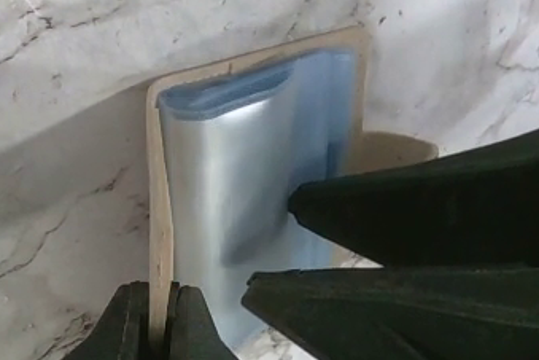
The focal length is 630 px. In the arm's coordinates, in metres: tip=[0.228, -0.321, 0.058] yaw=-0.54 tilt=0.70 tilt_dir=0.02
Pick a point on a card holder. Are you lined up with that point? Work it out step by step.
Card holder: pixel (258, 168)
Spot straight below the gripper: (81, 226)
Gap right in the picture ≈ 0.053 m
Gap up in the picture ≈ 0.009 m
Picture right, in the arm's axes = (cos(yaw), sin(yaw)) = (cos(-0.54), sin(-0.54)) = (0.858, -0.514)
Picture up, in the arm's axes = (-sin(yaw), cos(yaw)) = (0.514, 0.858)
Move = gap right × picture right + gap up × picture up = 0.053 × (0.858, -0.514) + 0.009 × (0.514, 0.858) = (0.050, -0.020) m
Goal = tip + move = (0.228, -0.321) + (0.050, -0.020) = (0.278, -0.341) m
Length of the move = √(0.050² + (-0.020)²) = 0.054 m
Lined up (within 0.02 m)? 0.054 ≥ 0.02, so no
